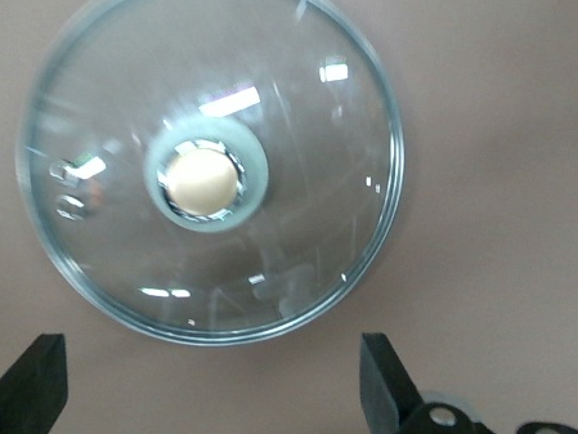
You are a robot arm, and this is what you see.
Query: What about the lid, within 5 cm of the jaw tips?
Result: No.
